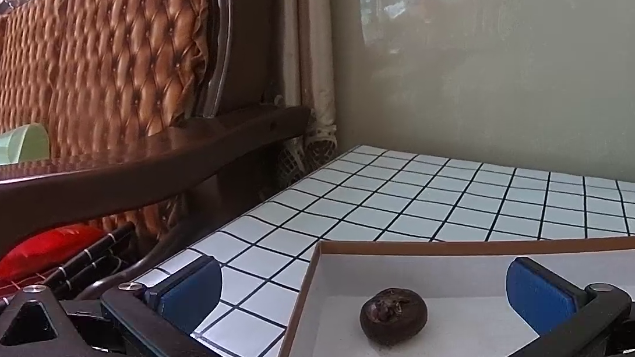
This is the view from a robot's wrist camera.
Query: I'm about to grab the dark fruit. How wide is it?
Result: Approximately 43 mm.
